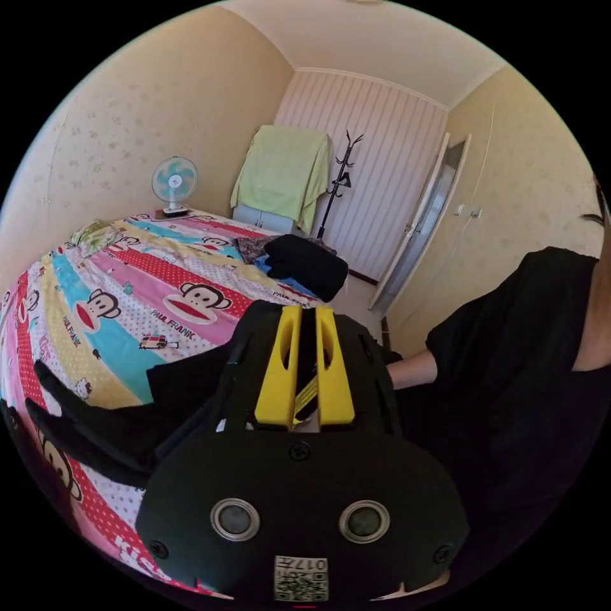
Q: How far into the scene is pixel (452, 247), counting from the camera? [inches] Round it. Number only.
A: 46
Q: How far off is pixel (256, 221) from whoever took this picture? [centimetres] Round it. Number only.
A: 237
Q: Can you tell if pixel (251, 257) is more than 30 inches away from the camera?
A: Yes.
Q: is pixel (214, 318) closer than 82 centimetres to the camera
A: Yes.
